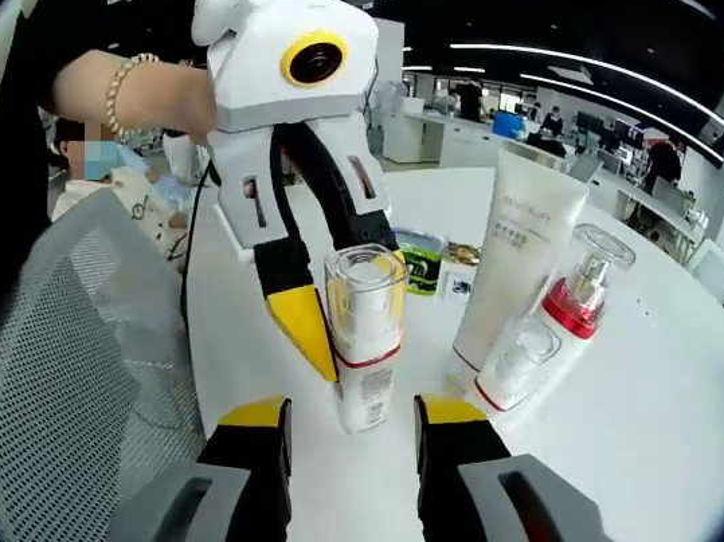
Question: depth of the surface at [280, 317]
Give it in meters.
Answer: 0.113m

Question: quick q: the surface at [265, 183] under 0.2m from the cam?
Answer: yep

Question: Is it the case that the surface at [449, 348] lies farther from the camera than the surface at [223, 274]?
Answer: nope

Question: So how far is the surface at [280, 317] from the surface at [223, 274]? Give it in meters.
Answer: 0.279m

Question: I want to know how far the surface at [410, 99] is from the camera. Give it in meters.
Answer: 3.180m

